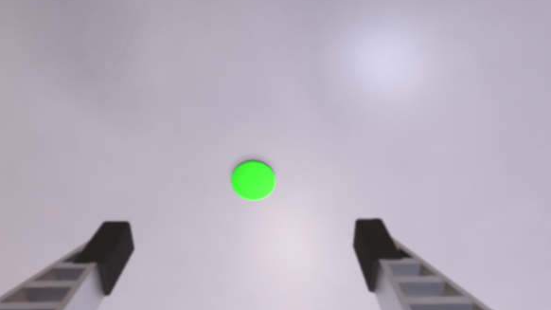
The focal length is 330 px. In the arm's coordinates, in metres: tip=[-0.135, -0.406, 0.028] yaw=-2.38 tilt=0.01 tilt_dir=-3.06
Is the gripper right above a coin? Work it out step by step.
Coin: pixel (253, 179)
Going straight down, the gripper lands at: (248, 177)
Offset right in the image ≈ 0.002 m
Offset up in the image ≈ -0.002 m
Image right, in the arm's axes = (cos(yaw), sin(yaw)) = (cos(-2.38), sin(-2.38)) = (-0.724, -0.690)
Image up, in the arm's axes = (-sin(yaw), cos(yaw)) = (0.690, -0.724)
Move = offset right × image right + offset up × image up = 0.002 × (-0.724, -0.690) + (-0.002) × (0.690, -0.724) = (-0.003, 0.000) m
New position = tip + move = (-0.135, -0.406) + (-0.003, 0.000) = (-0.138, -0.406) m
Distance to move = √((-0.003)² + 0.000²) = 0.003 m
Lined up (within 0.02 m)? 0.003 < 0.02, so yes
